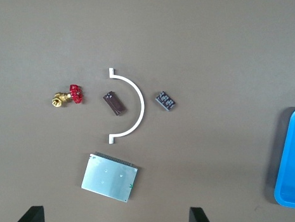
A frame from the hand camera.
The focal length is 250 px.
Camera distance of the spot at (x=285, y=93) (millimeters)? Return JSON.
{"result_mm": 660}
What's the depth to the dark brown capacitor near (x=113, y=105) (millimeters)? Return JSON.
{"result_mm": 639}
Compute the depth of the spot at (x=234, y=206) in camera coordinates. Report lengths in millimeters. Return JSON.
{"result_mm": 673}
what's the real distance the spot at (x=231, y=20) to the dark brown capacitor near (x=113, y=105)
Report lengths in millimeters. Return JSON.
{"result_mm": 369}
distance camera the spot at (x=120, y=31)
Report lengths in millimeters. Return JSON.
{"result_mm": 652}
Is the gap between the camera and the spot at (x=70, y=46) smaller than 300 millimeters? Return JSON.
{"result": false}
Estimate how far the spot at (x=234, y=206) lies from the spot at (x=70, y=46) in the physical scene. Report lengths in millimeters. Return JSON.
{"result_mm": 621}
